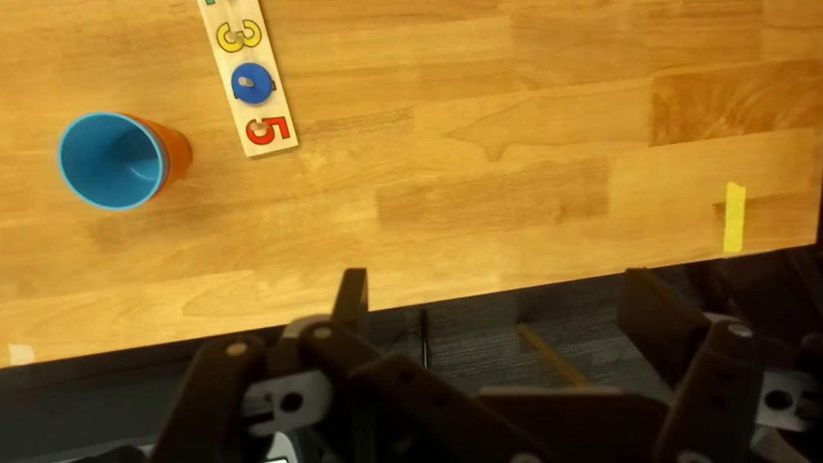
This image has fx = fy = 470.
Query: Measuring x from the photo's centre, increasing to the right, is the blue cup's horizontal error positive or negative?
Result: negative
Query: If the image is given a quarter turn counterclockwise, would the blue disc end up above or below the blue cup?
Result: above
